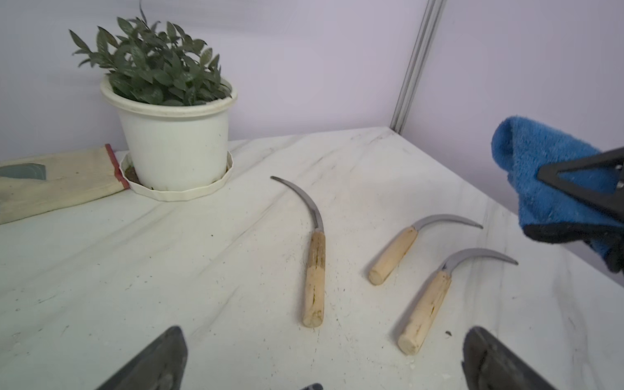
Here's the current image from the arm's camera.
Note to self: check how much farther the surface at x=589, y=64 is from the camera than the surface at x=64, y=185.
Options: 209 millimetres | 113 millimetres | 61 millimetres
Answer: 61 millimetres
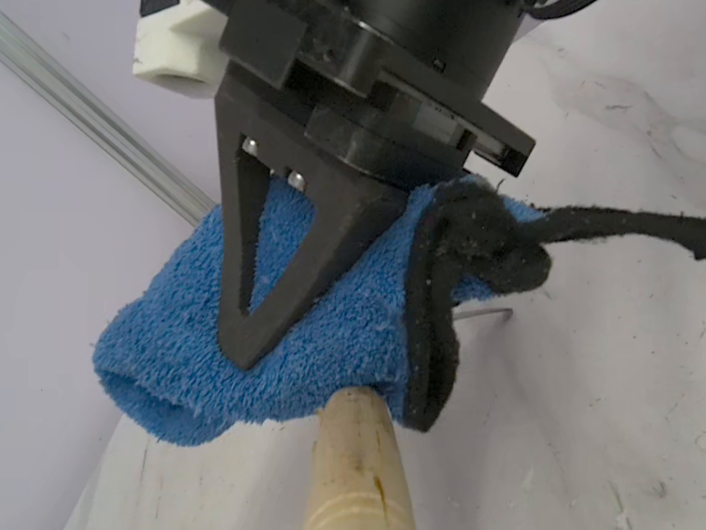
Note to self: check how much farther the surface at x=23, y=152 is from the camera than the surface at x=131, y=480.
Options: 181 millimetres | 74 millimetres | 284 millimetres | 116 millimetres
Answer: 181 millimetres
